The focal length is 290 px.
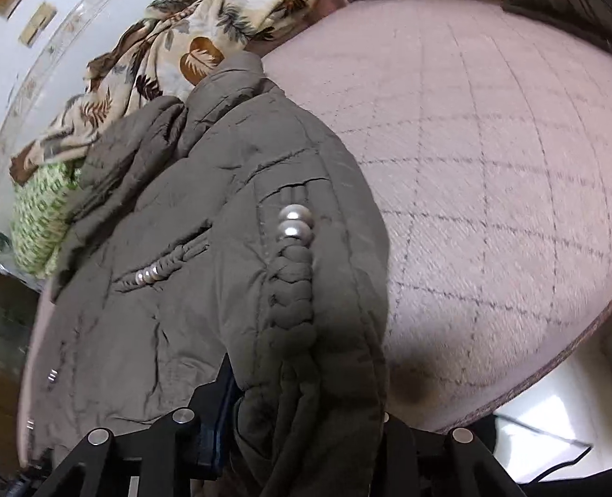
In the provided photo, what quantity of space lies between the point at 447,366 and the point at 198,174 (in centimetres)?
19.2

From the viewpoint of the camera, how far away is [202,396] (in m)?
0.07

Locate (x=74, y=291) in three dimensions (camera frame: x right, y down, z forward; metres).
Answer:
(-0.308, 0.047, 0.292)

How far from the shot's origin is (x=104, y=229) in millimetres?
313

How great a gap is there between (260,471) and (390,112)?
0.20m

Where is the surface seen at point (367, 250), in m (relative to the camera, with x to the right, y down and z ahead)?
(0.020, 0.001, 0.094)

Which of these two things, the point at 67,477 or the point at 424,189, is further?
the point at 424,189

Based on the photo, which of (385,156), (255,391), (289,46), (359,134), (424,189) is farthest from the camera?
(289,46)

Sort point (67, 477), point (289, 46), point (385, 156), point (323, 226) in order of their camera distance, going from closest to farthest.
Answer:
1. point (67, 477)
2. point (323, 226)
3. point (385, 156)
4. point (289, 46)

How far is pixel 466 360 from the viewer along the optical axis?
0.287 feet

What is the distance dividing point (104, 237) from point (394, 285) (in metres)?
0.37

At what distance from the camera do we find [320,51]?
13.11 inches

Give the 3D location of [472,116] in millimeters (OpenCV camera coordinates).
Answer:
(93, -76, 130)

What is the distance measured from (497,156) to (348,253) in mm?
95

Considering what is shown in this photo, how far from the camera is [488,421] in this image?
70mm

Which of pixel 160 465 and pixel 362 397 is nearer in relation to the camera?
pixel 160 465

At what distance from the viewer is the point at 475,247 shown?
0.339 feet

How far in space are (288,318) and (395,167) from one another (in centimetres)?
10.4

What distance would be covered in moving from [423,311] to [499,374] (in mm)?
40

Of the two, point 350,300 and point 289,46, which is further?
point 289,46

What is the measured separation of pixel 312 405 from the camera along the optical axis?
0.06 metres

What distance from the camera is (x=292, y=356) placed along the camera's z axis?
7.4 centimetres

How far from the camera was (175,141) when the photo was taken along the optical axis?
0.29m
